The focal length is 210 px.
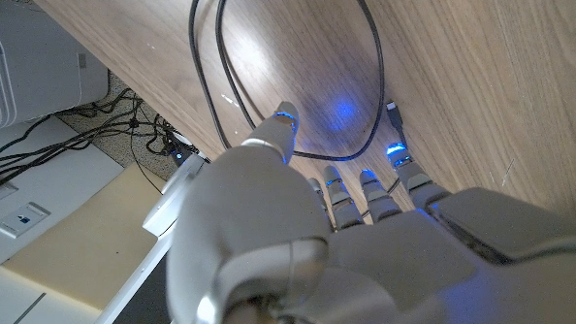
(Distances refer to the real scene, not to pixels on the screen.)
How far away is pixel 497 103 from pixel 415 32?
0.424 ft

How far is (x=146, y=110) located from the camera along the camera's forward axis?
1.05 m

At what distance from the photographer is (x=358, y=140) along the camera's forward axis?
247 millimetres

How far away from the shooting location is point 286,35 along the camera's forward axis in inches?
8.05

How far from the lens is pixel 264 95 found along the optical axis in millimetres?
225

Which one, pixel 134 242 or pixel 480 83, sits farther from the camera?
pixel 134 242

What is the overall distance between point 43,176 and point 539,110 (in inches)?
57.40

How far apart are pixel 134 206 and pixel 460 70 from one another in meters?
1.29

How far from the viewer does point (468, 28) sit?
206 mm

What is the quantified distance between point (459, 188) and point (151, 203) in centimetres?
128.6

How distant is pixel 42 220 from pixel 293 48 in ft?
3.74

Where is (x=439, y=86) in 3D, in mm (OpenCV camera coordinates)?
(163, -74, 226)

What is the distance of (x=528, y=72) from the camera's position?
0.729 ft

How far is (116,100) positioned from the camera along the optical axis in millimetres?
1071

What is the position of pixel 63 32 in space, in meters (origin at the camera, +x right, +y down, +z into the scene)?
(-0.761, -0.402, 0.783)

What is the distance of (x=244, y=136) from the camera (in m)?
0.24

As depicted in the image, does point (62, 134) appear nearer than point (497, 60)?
No

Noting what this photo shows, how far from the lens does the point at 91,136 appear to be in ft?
3.71

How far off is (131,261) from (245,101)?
1.03m

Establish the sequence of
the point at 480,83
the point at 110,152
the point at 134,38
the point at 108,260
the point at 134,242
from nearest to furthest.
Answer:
the point at 134,38 → the point at 480,83 → the point at 108,260 → the point at 134,242 → the point at 110,152

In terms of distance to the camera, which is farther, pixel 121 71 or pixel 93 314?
pixel 93 314

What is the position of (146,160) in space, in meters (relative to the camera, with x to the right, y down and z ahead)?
(-0.760, -0.004, 1.197)

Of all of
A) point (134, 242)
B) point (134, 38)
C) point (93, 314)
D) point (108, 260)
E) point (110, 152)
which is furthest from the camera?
point (110, 152)
